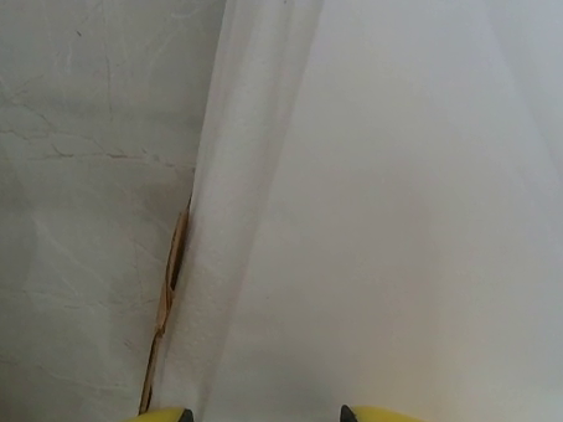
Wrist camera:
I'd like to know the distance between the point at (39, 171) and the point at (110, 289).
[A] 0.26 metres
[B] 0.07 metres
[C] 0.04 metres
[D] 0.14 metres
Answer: [C] 0.04 metres
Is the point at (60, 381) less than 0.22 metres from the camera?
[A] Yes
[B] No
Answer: [A] Yes
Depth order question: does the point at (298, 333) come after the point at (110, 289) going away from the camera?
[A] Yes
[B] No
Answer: [B] No
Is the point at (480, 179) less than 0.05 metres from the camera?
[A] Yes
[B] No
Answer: [B] No
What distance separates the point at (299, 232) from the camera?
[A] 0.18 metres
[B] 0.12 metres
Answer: [B] 0.12 metres
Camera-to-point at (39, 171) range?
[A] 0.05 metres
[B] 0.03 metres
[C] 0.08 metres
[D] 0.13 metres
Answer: [D] 0.13 metres
